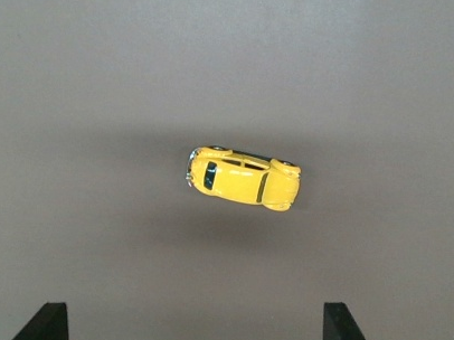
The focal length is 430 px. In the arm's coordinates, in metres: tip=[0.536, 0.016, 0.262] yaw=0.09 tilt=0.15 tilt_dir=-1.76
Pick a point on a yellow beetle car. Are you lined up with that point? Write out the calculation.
Yellow beetle car: pixel (243, 178)
Where the gripper would land: (225, 147)
Offset right in the image ≈ 0.017 m
Offset up in the image ≈ -0.023 m
Image right, in the arm's axes = (cos(yaw), sin(yaw)) = (cos(0.09), sin(0.09)) = (0.996, 0.090)
Image up, in the arm's axes = (-sin(yaw), cos(yaw)) = (-0.090, 0.996)
Move = offset right · image right + offset up · image up = 0.017 · (0.996, 0.090) + (-0.023) · (-0.090, 0.996) = (0.019, -0.021) m
Target = tip + move = (0.536, 0.016) + (0.019, -0.021) = (0.555, -0.005) m
Length of the move = √(0.019² + (-0.021)²) = 0.028 m
Lined up (within 0.02 m)? 0.028 ≥ 0.02, so no
